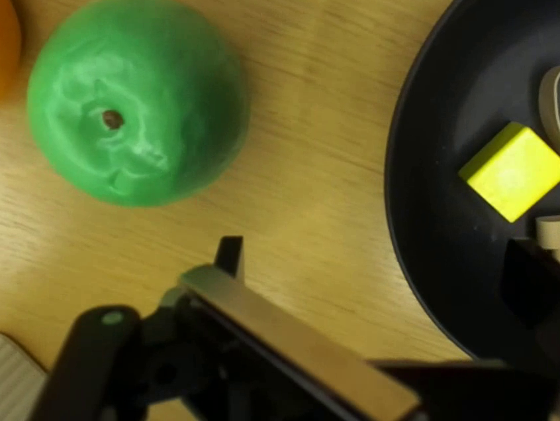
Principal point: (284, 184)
Query: Determine the 3D coordinates of the toy green apple in the camera frame, defined as x right, y down, z forward, and express them in centimetres.
Result: [-4.6, -2.5, 15.4]
